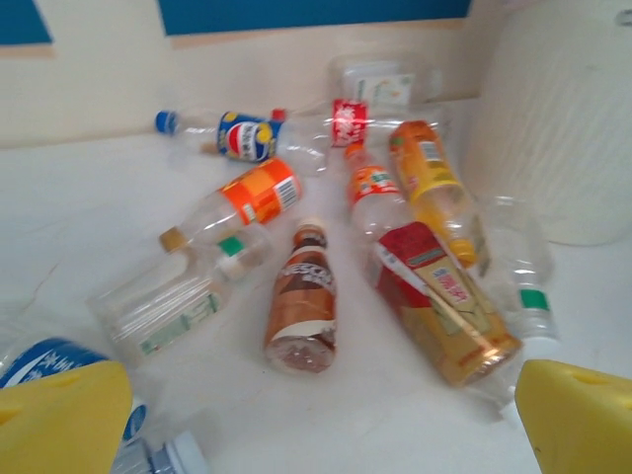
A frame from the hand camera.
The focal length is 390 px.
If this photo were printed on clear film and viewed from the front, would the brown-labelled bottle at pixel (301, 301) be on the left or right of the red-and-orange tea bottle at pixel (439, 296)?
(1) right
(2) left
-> (2) left
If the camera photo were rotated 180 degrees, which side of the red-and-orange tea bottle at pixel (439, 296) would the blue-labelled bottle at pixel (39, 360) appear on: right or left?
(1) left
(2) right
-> (2) right
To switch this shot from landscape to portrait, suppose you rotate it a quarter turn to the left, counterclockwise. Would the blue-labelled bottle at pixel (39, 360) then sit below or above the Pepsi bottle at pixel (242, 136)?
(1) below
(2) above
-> (1) below
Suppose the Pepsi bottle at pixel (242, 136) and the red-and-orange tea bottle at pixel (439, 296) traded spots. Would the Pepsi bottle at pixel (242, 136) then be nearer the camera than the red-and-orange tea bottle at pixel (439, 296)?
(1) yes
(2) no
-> (1) yes
